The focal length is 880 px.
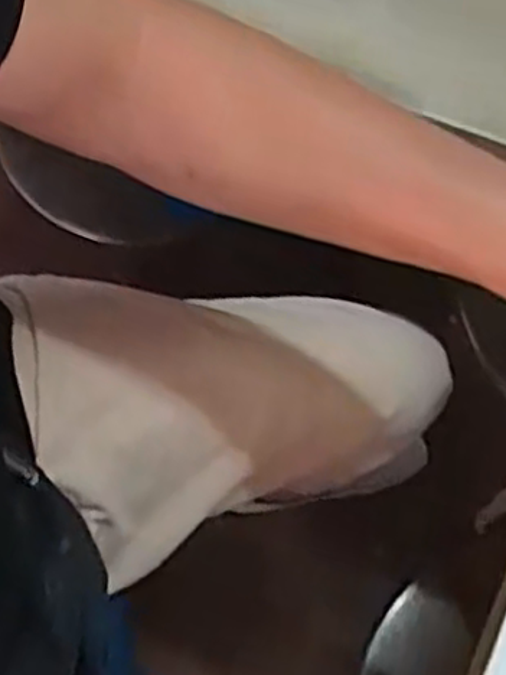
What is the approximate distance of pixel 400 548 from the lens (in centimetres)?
116.2

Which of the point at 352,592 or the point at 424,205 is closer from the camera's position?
the point at 424,205

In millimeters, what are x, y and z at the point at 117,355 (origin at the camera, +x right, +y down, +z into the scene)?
(-90, 12, 588)

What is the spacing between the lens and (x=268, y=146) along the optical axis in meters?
0.39

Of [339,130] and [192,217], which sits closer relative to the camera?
[339,130]

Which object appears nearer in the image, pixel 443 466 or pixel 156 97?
pixel 156 97

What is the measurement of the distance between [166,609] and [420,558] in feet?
1.05

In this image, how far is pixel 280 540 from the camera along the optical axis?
1166mm

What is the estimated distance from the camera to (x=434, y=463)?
1.16 meters

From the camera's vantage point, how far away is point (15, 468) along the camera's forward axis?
1.791 ft

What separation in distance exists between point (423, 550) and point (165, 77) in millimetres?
900

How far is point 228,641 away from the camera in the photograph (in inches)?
45.42

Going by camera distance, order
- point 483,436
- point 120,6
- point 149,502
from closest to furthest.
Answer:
point 120,6 → point 149,502 → point 483,436

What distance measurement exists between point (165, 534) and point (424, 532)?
599 mm

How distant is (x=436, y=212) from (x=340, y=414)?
0.27 metres

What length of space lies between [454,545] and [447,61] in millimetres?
797

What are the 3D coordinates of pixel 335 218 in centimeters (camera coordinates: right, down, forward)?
(3.7, -5.4, 40.2)

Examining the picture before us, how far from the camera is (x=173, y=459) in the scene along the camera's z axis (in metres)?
0.60

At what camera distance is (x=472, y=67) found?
48.6 cm

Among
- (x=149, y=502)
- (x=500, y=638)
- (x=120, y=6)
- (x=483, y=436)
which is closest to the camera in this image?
(x=120, y=6)

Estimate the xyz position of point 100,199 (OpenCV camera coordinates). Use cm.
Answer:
(-21.3, -19.1, 120.6)

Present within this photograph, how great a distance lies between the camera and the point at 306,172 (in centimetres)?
39.2

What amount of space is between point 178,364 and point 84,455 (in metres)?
0.09
